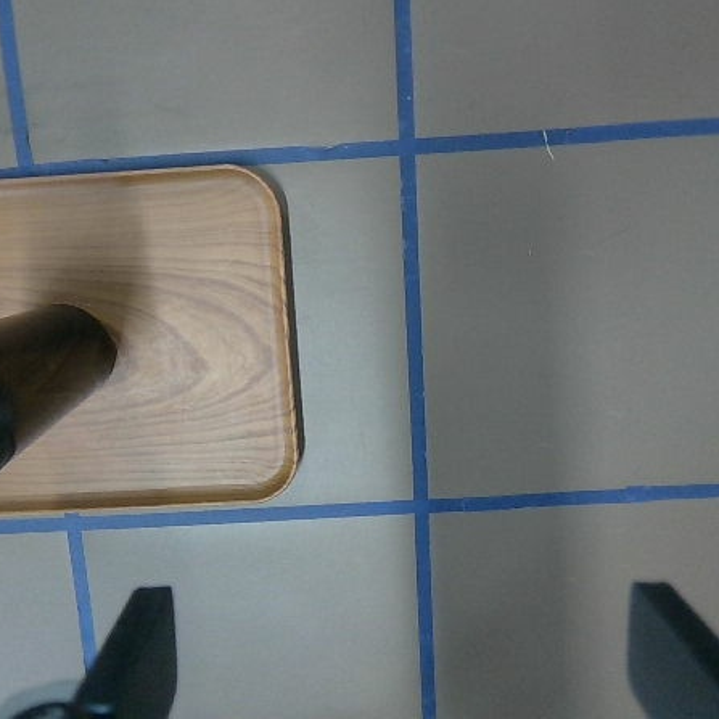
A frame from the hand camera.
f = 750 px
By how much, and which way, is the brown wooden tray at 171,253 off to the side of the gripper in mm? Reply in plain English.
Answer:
The lateral offset of the brown wooden tray at 171,253 from the gripper fingertips is 123 mm left.
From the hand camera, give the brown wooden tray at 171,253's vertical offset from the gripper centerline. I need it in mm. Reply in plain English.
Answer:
According to the wrist camera, the brown wooden tray at 171,253 sits relative to the claw's center line at 74 mm up.
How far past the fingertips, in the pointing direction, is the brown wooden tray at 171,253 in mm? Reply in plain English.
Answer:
Only counting the approach direction, the brown wooden tray at 171,253 is forward of the fingertip plane by 330 mm.
